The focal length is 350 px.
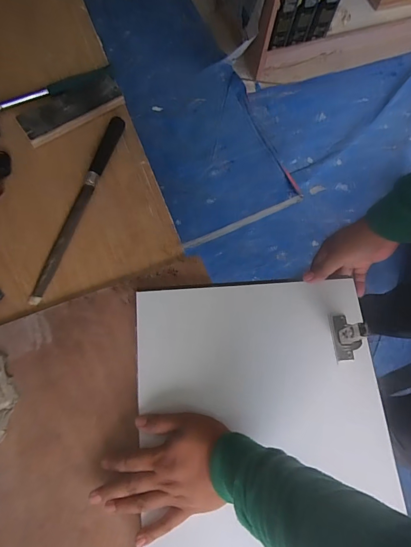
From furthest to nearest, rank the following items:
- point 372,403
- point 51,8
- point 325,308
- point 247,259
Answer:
point 247,259
point 51,8
point 325,308
point 372,403

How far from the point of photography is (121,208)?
563mm

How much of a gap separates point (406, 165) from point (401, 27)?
62.7cm

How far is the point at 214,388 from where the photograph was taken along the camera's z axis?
465 mm

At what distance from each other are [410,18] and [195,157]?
43.25 inches

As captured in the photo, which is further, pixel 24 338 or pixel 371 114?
pixel 371 114

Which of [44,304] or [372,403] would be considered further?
[44,304]

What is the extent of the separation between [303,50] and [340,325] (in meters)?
1.37

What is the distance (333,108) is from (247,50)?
0.41 m

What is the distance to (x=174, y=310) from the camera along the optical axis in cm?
48.9

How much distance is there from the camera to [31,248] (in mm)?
533

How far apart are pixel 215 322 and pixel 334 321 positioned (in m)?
0.17

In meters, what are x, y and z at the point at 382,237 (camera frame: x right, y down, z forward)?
(0.231, -0.047, 0.462)

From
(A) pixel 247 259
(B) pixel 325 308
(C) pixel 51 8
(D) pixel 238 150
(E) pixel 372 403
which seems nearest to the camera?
(E) pixel 372 403

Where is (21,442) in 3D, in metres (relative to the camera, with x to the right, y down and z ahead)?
(-0.228, 0.210, 0.438)

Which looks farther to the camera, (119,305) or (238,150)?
(238,150)

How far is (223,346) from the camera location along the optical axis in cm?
48.8

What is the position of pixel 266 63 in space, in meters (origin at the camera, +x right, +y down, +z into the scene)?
(0.244, -0.842, 1.415)

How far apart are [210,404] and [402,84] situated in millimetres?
1631

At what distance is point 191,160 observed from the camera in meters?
1.33

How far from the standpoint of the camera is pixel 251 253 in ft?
4.00

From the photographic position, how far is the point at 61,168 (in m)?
0.58

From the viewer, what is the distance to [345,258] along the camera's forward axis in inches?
18.79
